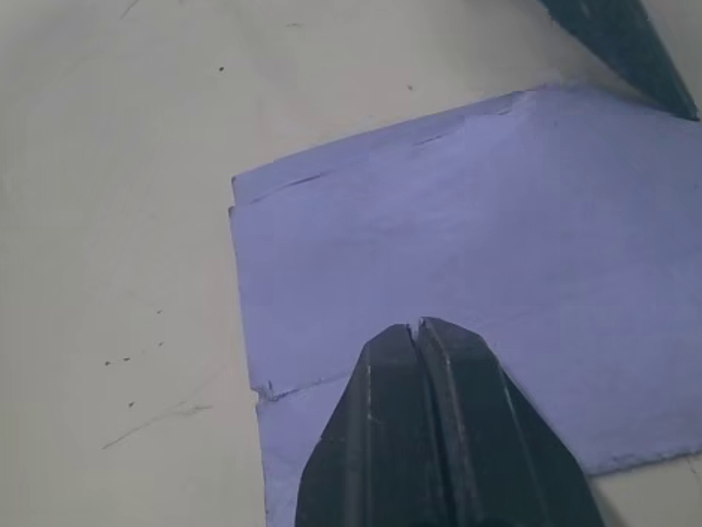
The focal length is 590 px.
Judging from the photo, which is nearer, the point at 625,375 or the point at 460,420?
the point at 460,420

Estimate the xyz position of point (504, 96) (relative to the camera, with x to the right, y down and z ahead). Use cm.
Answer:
(3.5, -3.8, 13.2)

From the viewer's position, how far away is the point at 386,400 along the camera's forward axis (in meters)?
0.072

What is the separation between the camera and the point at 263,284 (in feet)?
0.398

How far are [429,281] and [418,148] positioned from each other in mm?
34

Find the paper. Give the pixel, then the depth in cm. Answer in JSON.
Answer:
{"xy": [593, 266], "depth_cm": 10.3}

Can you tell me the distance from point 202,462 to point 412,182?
69 mm

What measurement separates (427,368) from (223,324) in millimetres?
54

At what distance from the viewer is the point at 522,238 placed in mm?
111

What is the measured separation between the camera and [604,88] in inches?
4.87

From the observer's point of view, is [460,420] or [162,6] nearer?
[460,420]

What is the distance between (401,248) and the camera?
117 mm

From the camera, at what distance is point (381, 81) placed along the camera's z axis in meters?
0.148

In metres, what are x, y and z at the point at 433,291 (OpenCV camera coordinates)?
(0.016, 0.005, 0.110)

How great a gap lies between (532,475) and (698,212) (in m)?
0.067

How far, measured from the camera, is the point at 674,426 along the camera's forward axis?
8.5cm

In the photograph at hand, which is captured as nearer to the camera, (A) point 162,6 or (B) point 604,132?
(B) point 604,132

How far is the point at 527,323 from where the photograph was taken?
0.102m
